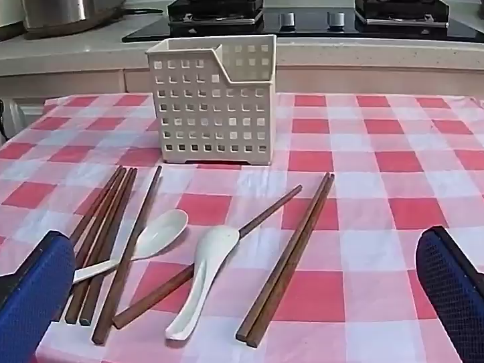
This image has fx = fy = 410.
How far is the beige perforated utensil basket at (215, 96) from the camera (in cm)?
49.7
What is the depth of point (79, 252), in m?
0.36
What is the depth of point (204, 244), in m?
0.35
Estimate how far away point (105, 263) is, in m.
0.33
